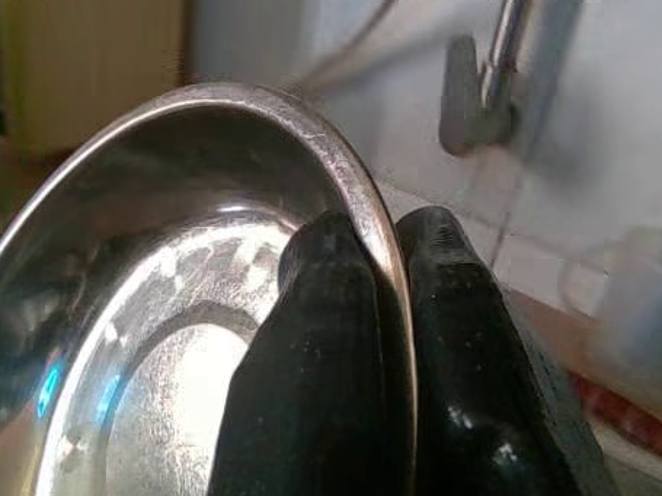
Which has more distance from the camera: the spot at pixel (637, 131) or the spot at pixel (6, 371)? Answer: In terms of distance to the camera, between the spot at pixel (6, 371) and the spot at pixel (637, 131) the larger belongs to the spot at pixel (637, 131).
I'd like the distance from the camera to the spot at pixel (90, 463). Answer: From where the picture was taken, the spot at pixel (90, 463) is about 175 mm away.
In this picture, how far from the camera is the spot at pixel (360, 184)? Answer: The depth of the spot at pixel (360, 184) is 92 mm.
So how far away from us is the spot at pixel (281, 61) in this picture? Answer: The camera is separated from the spot at pixel (281, 61) by 463 mm.
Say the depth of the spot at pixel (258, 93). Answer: In camera coordinates, the spot at pixel (258, 93) has a depth of 120 mm.
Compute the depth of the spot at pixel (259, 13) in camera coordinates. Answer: Along the camera's viewing axis, the spot at pixel (259, 13) is 462 mm out.
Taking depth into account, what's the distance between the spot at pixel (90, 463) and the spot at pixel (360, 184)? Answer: A straight line from the spot at pixel (90, 463) to the spot at pixel (360, 184) would be 133 mm long.
